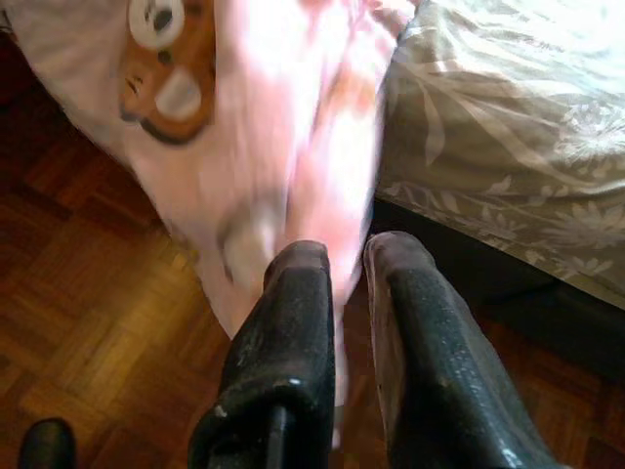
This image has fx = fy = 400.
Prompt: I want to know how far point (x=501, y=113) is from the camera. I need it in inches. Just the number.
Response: 17.1

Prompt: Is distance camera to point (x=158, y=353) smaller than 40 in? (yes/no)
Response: yes

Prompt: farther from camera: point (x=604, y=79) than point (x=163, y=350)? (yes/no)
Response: no

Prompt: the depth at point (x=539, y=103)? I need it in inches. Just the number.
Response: 17.2

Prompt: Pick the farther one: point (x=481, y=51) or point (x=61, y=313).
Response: point (x=61, y=313)

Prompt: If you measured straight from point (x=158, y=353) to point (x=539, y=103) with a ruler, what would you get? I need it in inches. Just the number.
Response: 27.3

